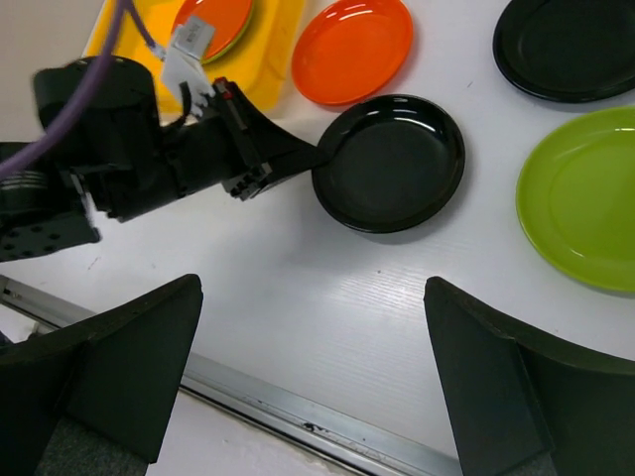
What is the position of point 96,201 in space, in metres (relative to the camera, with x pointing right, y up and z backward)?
(-0.172, 0.025, -0.289)

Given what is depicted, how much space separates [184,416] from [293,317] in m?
0.164

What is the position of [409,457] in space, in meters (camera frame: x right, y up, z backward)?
(0.070, -0.187, -0.324)

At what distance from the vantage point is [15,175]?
9.52 inches

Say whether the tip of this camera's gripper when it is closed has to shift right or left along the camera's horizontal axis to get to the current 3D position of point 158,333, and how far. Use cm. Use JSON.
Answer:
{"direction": "left", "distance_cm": 4.3}

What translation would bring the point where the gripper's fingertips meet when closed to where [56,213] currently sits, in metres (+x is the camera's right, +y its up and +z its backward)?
(-0.175, 0.034, -0.109)

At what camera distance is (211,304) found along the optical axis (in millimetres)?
453

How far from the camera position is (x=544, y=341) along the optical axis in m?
0.083

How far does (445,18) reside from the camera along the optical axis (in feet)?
1.394

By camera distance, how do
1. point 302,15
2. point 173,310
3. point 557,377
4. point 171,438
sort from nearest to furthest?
1. point 557,377
2. point 173,310
3. point 171,438
4. point 302,15

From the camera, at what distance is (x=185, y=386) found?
17.38 inches

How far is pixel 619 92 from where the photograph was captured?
324 millimetres

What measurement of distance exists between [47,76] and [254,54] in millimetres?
342

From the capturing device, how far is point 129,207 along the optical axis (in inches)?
11.53

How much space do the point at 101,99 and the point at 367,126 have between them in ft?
0.855

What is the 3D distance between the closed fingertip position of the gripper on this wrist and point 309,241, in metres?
0.272

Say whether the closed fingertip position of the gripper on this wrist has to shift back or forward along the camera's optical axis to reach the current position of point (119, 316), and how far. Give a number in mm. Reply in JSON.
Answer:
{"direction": "back", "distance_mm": 50}

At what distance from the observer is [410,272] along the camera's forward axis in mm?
365

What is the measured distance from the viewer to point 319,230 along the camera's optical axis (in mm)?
419

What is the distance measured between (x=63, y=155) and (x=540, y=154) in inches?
14.32

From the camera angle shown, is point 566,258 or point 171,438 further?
point 171,438

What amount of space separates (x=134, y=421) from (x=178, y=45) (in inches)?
12.33

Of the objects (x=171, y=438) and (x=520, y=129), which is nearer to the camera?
(x=520, y=129)

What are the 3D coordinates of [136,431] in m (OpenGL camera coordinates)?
(-0.049, -0.051, -0.100)

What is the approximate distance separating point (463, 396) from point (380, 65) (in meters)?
0.407

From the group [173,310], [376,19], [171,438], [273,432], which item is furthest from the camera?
[376,19]

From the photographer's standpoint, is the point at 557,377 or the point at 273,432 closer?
the point at 557,377
